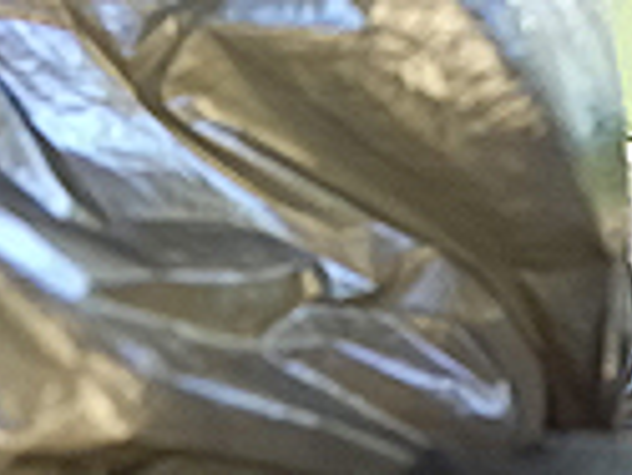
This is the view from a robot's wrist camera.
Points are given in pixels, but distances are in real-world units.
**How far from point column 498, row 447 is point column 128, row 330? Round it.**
Best guess: 9 centimetres.

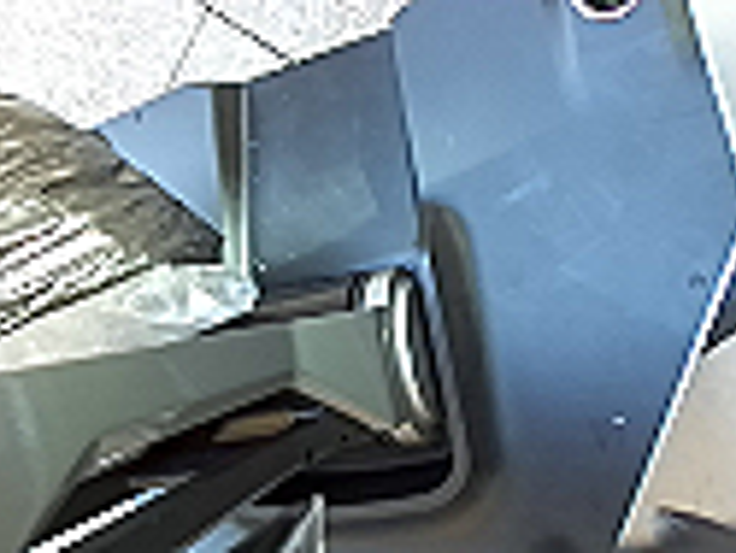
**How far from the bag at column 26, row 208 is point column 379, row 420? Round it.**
Best guess: 21 centimetres.

